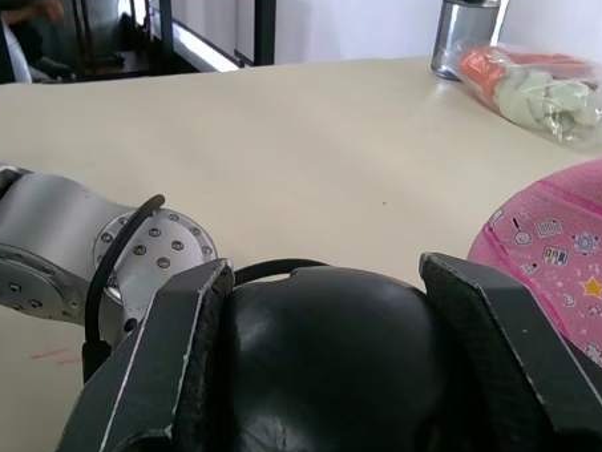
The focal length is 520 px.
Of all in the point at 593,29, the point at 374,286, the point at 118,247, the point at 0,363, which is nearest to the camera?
the point at 374,286

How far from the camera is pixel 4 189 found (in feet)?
0.774

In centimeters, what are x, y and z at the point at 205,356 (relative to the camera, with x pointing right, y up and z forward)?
(-1.3, -1.8, 7.1)

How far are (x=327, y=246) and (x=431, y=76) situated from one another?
50.1 cm

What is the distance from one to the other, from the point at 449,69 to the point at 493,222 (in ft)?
1.905

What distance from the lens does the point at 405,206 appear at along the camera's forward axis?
0.465m

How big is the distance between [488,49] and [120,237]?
640mm

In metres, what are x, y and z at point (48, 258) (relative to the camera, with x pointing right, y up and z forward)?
(-0.108, -0.014, 0.218)

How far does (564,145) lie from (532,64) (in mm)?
140

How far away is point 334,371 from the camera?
70 millimetres

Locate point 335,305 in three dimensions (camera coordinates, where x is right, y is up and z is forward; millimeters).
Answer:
(5, -12, 79)

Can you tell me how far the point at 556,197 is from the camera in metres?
0.234

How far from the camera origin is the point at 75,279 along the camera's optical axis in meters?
0.222

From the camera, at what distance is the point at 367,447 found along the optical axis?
6.4 centimetres

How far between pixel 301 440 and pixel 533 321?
34 millimetres

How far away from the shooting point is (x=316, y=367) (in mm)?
70

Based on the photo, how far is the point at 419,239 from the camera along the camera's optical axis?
0.420 metres

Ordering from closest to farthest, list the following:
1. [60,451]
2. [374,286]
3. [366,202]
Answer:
[60,451] → [374,286] → [366,202]

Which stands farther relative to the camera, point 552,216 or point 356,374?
point 552,216

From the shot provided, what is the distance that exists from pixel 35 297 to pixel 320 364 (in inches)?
7.88

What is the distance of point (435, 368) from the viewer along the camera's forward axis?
72mm

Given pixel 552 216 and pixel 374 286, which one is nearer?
pixel 374 286

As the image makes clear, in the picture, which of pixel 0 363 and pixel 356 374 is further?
pixel 0 363
